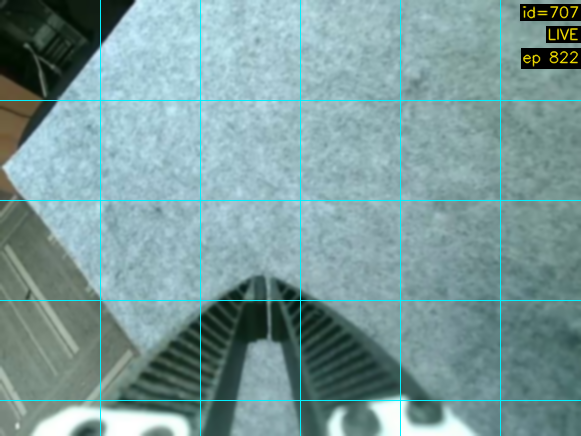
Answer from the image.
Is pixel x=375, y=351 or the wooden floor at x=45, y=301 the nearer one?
Pixel x=375, y=351.
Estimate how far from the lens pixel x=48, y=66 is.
Approx. 124.8 centimeters.
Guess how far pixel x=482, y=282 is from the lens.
Approx. 22.2 centimeters.
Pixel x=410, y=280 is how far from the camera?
Approx. 23.4 centimeters.
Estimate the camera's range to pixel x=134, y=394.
Approx. 8.2 centimeters.
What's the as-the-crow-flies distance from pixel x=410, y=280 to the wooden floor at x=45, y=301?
Approx. 118.4 centimeters.
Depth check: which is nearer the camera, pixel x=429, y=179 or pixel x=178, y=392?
Pixel x=178, y=392.
